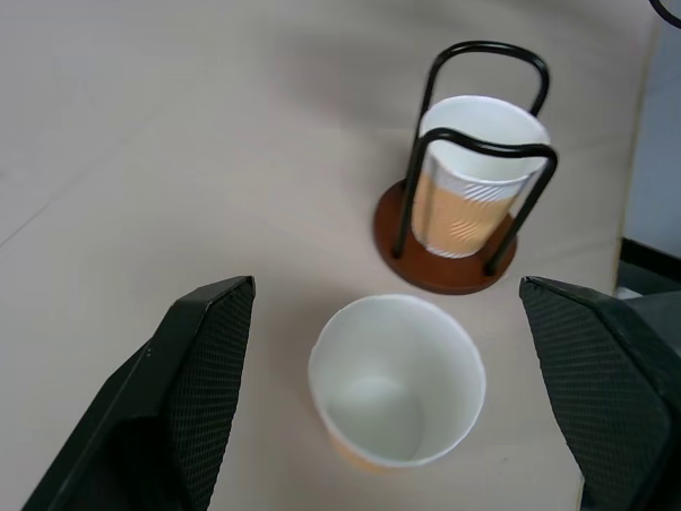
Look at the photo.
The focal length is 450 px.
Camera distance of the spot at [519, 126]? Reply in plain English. From the viewpoint of this photo, the spot at [519, 126] is 26.2 cm away.
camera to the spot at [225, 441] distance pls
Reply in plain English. The distance between the lens and the spot at [225, 441] is 8.3 cm.
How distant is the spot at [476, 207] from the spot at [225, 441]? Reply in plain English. Straight-line distance, the spot at [225, 441] to the spot at [476, 207]: 21.1 cm.
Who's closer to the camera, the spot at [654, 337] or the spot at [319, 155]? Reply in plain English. Between the spot at [654, 337] and the spot at [319, 155], the one closer to the camera is the spot at [654, 337].
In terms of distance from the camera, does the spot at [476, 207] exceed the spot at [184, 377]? Yes
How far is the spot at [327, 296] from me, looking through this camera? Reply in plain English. In camera coordinates, the spot at [327, 296] has a depth of 30.2 cm.
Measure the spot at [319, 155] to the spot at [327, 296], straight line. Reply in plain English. As the crow flies, the spot at [319, 155] to the spot at [327, 296] is 13.4 cm.
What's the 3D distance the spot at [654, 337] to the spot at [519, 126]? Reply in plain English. The actual distance between the spot at [654, 337] and the spot at [519, 126] is close to 21.9 cm.
